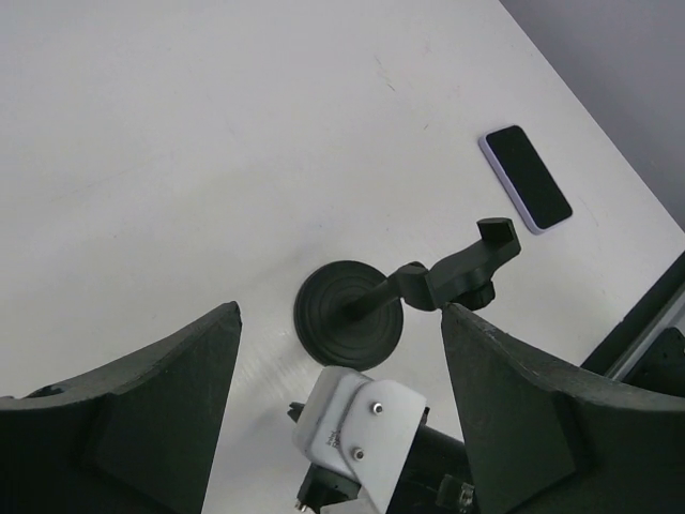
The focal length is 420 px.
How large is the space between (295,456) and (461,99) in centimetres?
48.6

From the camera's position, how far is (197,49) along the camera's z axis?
472mm

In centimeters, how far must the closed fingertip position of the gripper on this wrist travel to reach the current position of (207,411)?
5.6

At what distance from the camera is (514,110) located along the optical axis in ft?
1.944

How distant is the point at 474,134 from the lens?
1.826 feet

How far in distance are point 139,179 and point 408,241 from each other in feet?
0.938

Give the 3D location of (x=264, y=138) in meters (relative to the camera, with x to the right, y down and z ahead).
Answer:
(-0.089, -0.138, 0.462)

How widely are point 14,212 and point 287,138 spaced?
267 mm

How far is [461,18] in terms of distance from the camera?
2.042 ft

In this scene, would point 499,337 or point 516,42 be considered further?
point 516,42

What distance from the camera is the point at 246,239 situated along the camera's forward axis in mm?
421

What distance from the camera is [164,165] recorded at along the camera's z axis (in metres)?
0.419

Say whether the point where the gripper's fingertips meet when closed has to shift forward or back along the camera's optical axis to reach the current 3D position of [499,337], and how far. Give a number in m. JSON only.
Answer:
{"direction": "back", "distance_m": 0.042}

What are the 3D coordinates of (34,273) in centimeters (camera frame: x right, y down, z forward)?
(-26.7, 0.8, 35.6)

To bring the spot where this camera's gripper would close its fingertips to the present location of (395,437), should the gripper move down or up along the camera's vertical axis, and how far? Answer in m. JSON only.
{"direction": "down", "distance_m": 0.056}

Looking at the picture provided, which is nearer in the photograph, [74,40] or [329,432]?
[329,432]

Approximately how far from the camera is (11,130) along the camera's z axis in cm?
38.7

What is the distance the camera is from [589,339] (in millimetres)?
507

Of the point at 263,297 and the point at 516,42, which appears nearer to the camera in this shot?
the point at 263,297

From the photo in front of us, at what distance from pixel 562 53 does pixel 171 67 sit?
599mm

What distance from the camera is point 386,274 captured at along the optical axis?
454mm

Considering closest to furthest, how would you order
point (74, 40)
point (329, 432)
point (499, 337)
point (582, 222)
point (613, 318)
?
point (499, 337) < point (329, 432) < point (74, 40) < point (613, 318) < point (582, 222)

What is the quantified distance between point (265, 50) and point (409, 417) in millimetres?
468

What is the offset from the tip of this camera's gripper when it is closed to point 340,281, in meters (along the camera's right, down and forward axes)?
(-0.003, 0.000, 0.275)

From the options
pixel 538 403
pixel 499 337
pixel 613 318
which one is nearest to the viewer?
pixel 538 403

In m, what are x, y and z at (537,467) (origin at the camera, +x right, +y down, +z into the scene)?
(0.035, 0.037, 0.076)

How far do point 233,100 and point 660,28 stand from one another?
0.580m
